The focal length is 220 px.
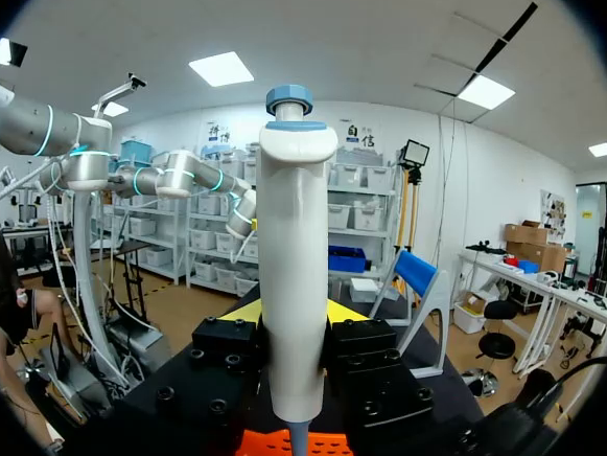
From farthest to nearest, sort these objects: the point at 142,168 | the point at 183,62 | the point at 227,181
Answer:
the point at 183,62, the point at 227,181, the point at 142,168

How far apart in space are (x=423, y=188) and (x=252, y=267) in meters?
2.395

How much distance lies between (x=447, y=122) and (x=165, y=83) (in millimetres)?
3908

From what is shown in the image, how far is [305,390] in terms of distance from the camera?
77mm

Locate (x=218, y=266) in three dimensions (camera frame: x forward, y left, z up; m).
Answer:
(2.516, 1.024, -0.469)

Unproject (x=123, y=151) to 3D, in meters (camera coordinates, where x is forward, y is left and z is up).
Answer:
(2.611, 3.005, 1.265)

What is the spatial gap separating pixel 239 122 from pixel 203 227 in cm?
158.4

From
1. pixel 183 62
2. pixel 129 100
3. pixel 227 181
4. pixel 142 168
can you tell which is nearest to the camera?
pixel 142 168

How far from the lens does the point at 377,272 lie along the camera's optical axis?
2.199 metres

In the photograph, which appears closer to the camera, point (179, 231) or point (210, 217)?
point (210, 217)

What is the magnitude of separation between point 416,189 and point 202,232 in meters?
2.499

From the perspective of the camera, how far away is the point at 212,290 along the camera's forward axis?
2.573m

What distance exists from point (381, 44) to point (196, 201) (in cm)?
278.6

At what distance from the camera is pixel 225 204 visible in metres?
2.420

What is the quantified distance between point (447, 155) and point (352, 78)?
162.9 cm

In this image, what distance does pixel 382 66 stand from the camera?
1.693 metres

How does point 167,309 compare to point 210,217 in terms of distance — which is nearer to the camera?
point 167,309

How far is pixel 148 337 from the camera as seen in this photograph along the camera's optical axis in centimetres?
92.6

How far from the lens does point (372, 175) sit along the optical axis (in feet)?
6.934

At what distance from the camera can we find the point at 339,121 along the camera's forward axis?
2620 mm

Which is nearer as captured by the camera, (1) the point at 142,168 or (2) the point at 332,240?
(1) the point at 142,168

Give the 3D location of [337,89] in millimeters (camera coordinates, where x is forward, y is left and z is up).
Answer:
(2311, -440, 1698)

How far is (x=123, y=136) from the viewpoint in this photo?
320.3cm
